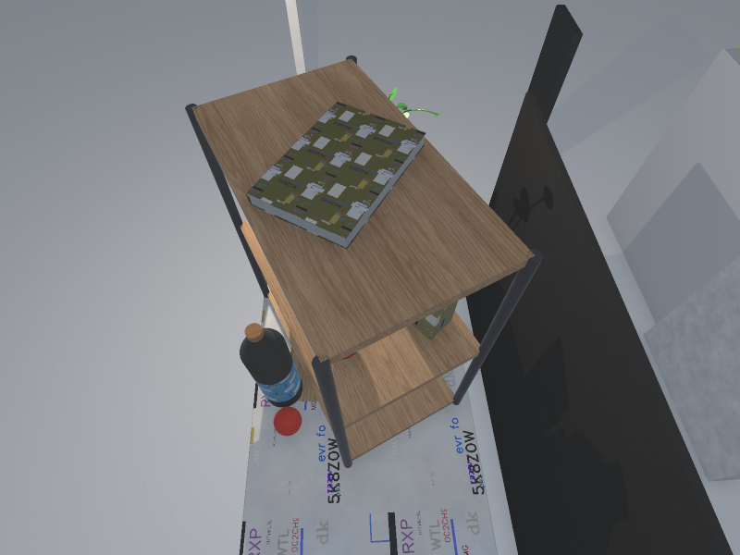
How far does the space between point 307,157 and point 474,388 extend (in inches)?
62.55

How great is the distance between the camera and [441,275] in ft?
1.618

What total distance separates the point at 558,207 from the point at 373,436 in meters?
0.749

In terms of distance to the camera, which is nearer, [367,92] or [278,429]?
[367,92]

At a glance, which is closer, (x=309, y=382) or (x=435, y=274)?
(x=435, y=274)

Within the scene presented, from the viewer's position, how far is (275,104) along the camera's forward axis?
2.192ft

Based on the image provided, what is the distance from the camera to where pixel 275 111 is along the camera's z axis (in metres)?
0.659

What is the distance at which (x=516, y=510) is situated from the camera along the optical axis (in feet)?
5.124

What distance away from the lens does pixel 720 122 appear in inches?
65.24

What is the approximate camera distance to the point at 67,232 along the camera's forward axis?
2406 mm

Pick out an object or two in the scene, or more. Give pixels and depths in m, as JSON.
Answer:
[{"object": "bottle", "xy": [271, 365], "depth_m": 0.788}, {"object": "book", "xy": [338, 173], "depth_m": 0.554}]

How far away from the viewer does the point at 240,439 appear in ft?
5.882

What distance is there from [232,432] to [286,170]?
1.557 metres

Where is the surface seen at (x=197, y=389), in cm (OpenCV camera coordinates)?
(-77.1, 50.2, 191.0)

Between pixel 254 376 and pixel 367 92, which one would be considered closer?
pixel 367 92

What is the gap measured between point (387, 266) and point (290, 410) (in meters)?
0.557

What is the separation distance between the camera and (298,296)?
0.479m

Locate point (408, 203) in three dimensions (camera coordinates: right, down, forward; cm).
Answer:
(5.0, -9.7, 55.4)
